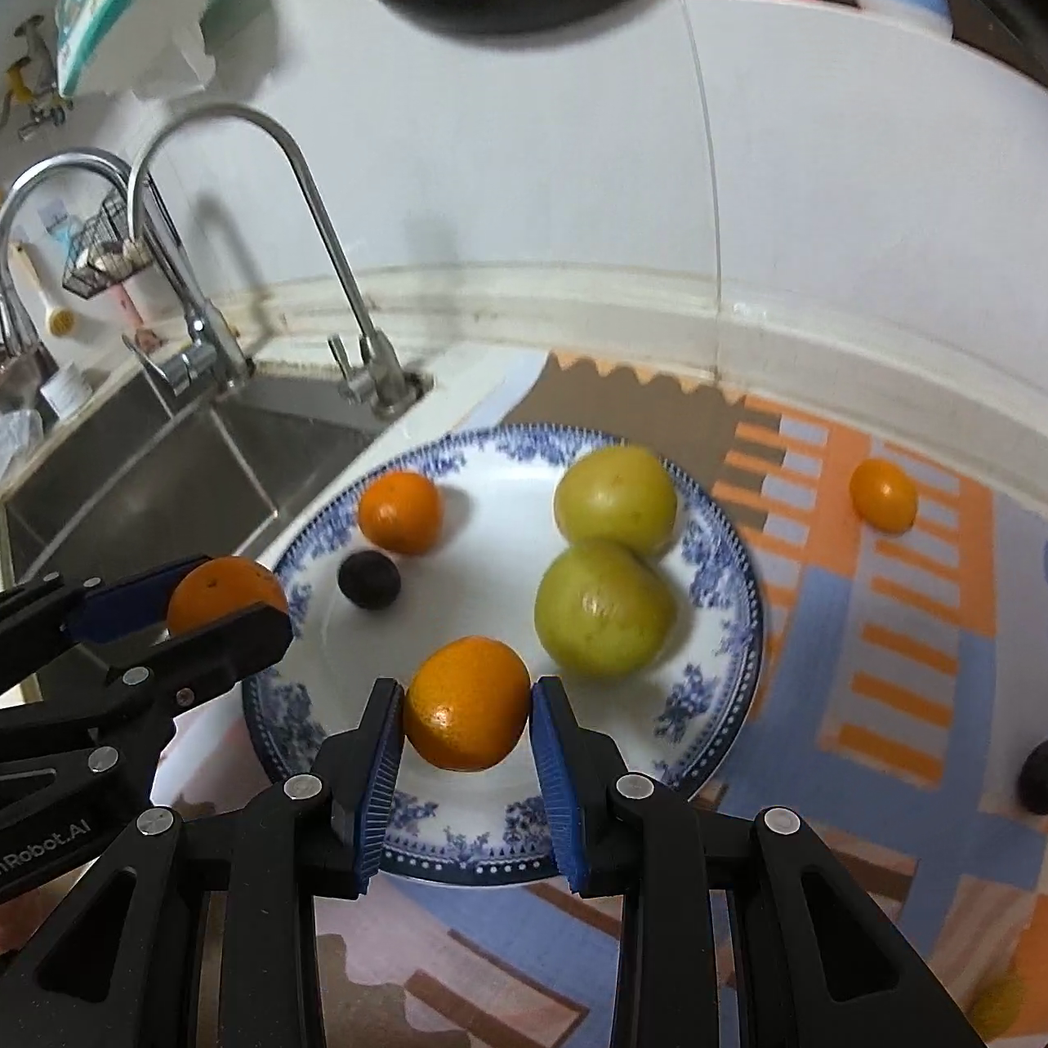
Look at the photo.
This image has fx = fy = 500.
Considering only the dark fruit at pixel x=366, y=578 and the yellow fruit at pixel x=470, y=696, is the dark fruit at pixel x=366, y=578 in the foreground or the background?
Options: the foreground | the background
the background
If the arm reached for the image centre instead of the dark fruit at pixel x=366, y=578, which way would it need to shift to reach the dark fruit at pixel x=366, y=578, left or right?
Options: right | left
left
